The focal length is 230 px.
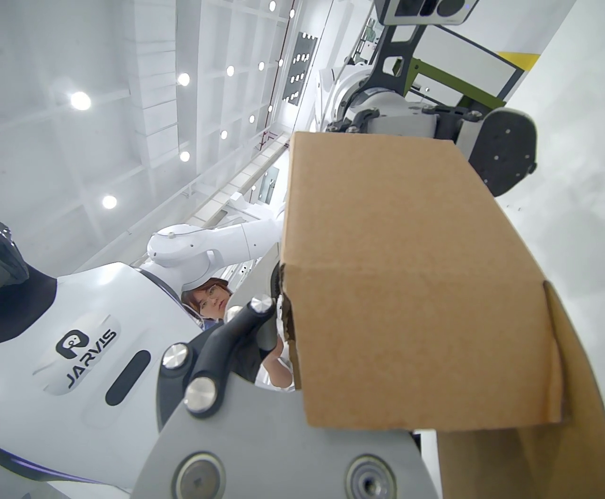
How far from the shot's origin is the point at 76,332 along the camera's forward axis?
0.831ft

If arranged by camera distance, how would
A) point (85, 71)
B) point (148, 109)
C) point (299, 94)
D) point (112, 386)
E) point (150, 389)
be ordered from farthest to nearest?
1. point (299, 94)
2. point (148, 109)
3. point (85, 71)
4. point (150, 389)
5. point (112, 386)

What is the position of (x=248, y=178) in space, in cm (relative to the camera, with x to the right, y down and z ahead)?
(-139.9, -161.5, 629.3)

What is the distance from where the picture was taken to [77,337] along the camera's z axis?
0.819 feet

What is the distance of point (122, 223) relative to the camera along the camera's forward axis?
4.25 m

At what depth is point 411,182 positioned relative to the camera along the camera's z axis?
8.9 centimetres

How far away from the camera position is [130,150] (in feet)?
13.15

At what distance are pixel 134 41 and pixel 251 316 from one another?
5.03 meters

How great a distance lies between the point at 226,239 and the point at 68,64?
14.706 feet

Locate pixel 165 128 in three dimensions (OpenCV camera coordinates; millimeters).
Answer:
(-2612, -2100, 4272)

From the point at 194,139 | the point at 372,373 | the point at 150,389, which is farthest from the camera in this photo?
the point at 194,139

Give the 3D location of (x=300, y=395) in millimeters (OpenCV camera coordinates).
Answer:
(0, 42, 57)

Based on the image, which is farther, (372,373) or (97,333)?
(97,333)

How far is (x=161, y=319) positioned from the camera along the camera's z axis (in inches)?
12.90

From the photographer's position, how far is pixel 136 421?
257 mm

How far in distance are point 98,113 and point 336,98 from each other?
4.79 metres

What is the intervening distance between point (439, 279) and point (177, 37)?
558.8 centimetres

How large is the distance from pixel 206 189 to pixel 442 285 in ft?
20.80

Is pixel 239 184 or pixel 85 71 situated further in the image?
pixel 239 184

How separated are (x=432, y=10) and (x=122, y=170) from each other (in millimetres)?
5244

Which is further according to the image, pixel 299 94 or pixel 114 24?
pixel 299 94

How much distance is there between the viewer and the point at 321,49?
518.8 cm

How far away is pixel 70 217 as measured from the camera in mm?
3429
